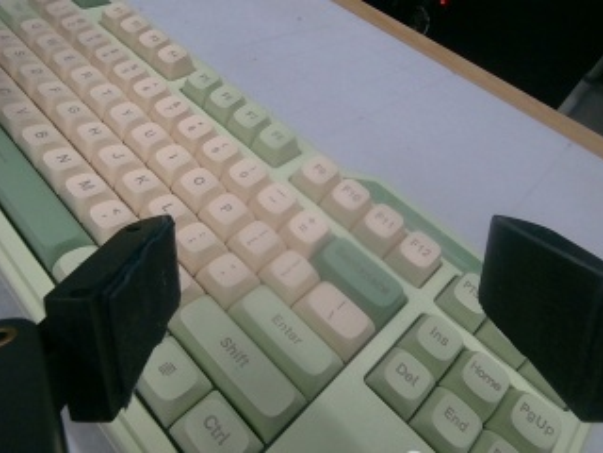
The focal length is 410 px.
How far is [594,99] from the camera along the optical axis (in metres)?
1.354

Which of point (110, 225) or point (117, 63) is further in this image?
point (117, 63)

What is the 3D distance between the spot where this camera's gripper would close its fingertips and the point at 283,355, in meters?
0.044

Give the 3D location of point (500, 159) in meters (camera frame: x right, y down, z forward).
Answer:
(0.147, -0.049, 0.303)

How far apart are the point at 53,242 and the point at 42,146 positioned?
53 mm

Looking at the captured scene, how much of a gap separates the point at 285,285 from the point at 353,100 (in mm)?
206

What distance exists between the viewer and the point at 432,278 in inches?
6.70

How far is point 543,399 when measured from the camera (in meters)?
0.141

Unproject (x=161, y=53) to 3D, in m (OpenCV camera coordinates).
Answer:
(-0.078, -0.096, 0.226)

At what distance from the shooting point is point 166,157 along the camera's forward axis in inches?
7.11

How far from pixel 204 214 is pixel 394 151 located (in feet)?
0.520

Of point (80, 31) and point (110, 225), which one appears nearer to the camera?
point (110, 225)

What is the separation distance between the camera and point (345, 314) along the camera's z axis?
14.6cm

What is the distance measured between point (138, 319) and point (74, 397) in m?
0.016

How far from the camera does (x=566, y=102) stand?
1399 millimetres

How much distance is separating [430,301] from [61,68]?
21.4 cm

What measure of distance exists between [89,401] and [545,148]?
362 mm

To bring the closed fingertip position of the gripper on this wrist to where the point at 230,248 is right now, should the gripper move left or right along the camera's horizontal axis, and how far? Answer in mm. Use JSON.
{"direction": "left", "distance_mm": 35}

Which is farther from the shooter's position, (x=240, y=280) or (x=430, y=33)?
(x=430, y=33)

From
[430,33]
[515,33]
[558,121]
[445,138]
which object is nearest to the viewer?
[445,138]

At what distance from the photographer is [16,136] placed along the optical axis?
0.580 feet

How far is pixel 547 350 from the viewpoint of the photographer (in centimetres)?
8.0

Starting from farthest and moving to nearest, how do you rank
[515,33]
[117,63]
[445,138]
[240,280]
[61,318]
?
[515,33]
[445,138]
[117,63]
[240,280]
[61,318]

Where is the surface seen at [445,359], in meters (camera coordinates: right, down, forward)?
(0.049, 0.046, 0.141)

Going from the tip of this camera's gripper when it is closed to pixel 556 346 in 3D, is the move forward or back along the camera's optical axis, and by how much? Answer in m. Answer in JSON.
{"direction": "back", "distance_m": 0.035}

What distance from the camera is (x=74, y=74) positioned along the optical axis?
20.7 centimetres

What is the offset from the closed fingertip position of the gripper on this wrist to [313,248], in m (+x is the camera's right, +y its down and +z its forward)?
(-0.003, 0.002, 0.051)
